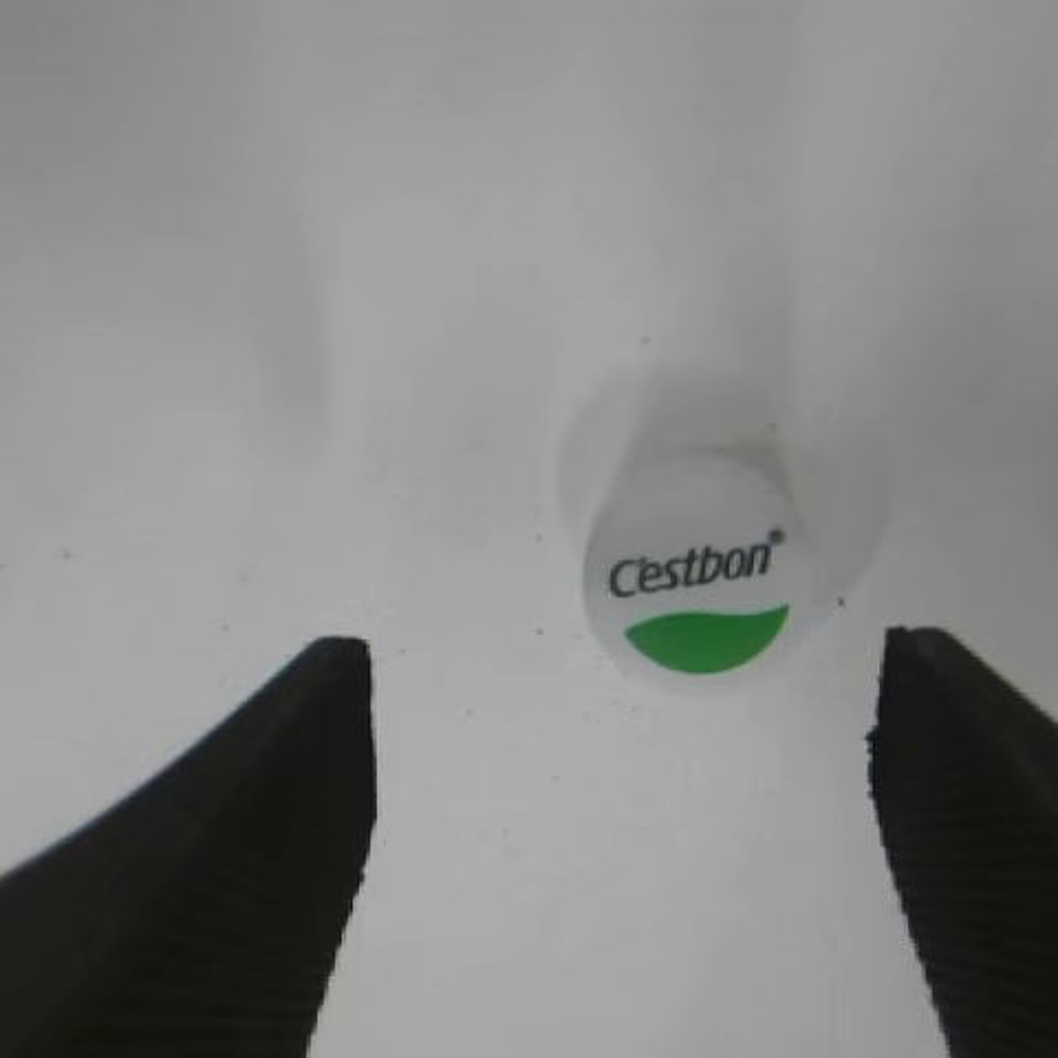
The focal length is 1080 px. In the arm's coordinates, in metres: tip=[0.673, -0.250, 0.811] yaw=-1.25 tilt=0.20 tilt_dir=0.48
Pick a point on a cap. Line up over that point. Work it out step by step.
Cap: pixel (702, 578)
Where the gripper would land: (631, 678)
Error right in the picture ≈ 0.009 m
Error up in the picture ≈ 0.013 m
Picture right, in the arm's axes = (cos(yaw), sin(yaw)) = (cos(-1.25), sin(-1.25)) = (0.315, -0.949)
Picture up, in the arm's axes = (-sin(yaw), cos(yaw)) = (0.949, 0.315)
Move = error right × picture right + error up × picture up = 0.009 × (0.315, -0.949) + 0.013 × (0.949, 0.315) = (0.015, -0.004) m
Goal = tip + move = (0.673, -0.250) + (0.015, -0.004) = (0.688, -0.254) m
Distance to move = √(0.015² + (-0.004)²) = 0.016 m
Already lined up (within 0.02 m)? 0.016 < 0.02, so yes
